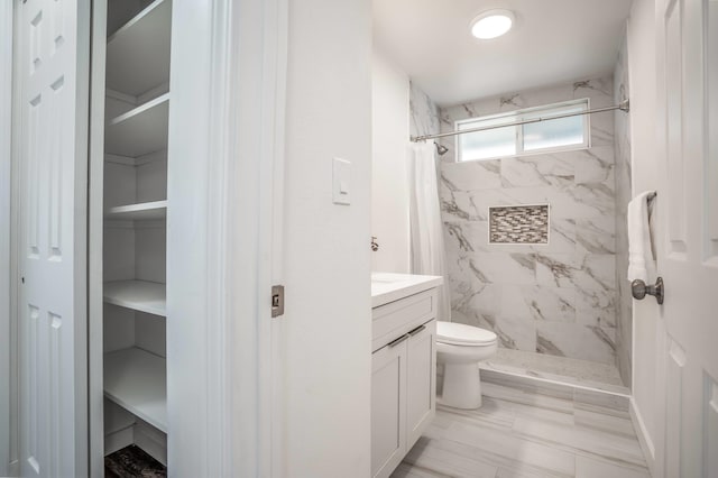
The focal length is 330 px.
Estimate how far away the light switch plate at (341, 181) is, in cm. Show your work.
Opposite edges: (341, 158), (341, 205)
Actual size ~ 13.3 cm
Size in pixels = 205 - 158 = 47 px
Depth = focal length * actual size / size in pixels = 330 * 13.3 / 47 = 93.4 cm
